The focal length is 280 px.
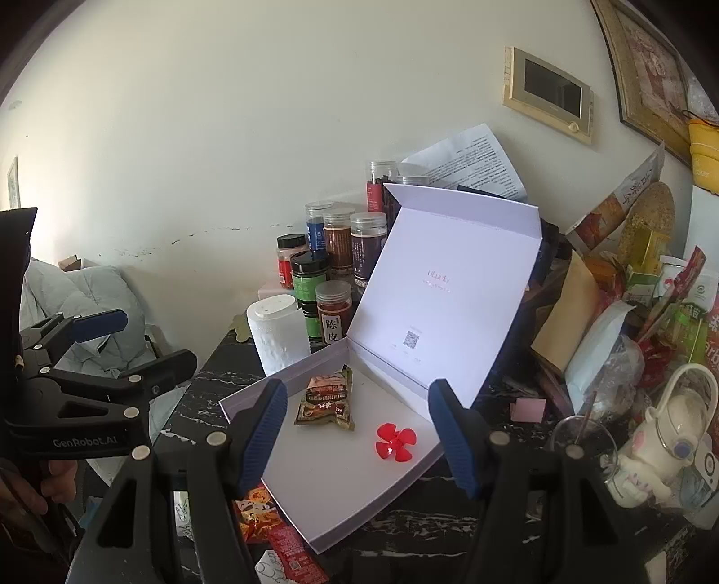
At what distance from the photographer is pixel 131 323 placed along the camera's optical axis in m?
0.653

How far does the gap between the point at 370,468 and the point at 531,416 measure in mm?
239

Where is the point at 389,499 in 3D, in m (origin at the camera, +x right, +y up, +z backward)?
(0.035, -0.200, -0.243)

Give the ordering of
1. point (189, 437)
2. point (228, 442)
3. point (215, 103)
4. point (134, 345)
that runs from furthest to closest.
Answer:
point (134, 345) → point (215, 103) → point (189, 437) → point (228, 442)

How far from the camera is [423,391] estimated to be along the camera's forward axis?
336 millimetres

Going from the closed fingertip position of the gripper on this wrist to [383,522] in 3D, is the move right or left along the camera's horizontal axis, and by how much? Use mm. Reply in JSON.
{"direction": "right", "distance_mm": 28}

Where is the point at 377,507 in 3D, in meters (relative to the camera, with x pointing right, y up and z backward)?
(0.021, -0.201, -0.232)

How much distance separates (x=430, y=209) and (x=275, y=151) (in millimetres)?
354

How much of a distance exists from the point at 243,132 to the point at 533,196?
2.077 feet

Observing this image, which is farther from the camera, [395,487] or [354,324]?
[354,324]

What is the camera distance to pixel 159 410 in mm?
603

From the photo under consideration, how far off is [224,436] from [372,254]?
0.385 m

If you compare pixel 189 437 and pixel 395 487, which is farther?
pixel 189 437

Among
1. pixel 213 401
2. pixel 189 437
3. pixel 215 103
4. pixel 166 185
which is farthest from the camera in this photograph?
pixel 166 185

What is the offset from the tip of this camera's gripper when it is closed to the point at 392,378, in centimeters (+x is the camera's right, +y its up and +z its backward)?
(4.9, -5.9, -25.3)

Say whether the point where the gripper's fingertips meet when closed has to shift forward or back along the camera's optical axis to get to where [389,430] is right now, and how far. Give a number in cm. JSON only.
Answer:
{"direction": "forward", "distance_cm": 17.7}

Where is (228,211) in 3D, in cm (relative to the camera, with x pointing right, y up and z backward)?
(-29.7, 23.1, -56.3)

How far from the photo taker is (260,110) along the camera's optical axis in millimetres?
442

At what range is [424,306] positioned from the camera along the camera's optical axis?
0.354 metres

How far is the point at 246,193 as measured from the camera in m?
0.540

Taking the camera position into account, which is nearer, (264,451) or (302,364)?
(264,451)

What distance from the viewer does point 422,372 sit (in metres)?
0.339

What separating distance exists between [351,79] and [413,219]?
329mm

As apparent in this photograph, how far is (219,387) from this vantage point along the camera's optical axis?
42.2cm

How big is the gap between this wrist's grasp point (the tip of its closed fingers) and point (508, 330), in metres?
0.222

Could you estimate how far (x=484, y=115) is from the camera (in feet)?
1.305

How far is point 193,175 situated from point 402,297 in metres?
0.567
